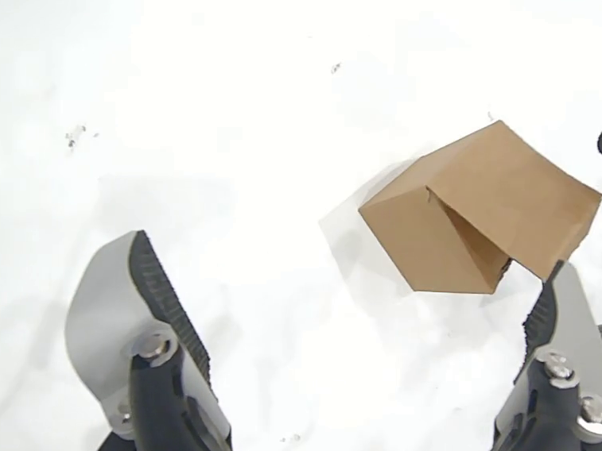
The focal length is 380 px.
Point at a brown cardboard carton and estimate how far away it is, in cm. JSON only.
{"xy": [477, 205], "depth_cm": 21.4}
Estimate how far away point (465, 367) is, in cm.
32.1
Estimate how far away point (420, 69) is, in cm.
31.9
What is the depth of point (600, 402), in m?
0.078
